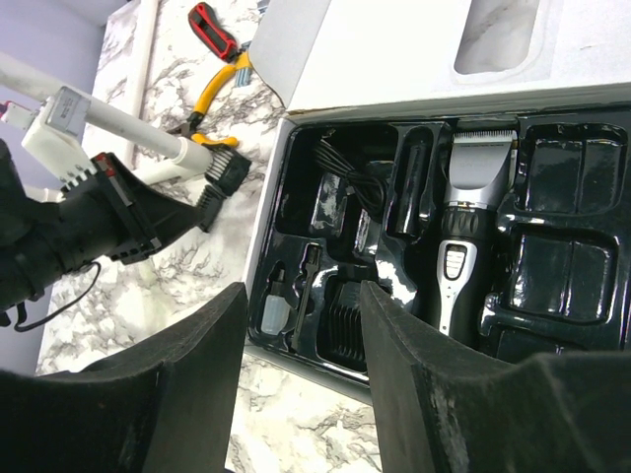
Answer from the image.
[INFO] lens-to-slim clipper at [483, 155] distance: 25.4 cm
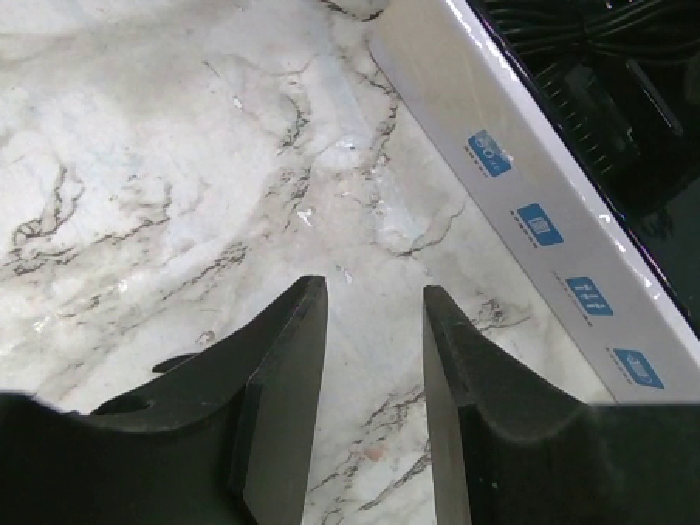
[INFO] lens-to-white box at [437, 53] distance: 19.3 cm
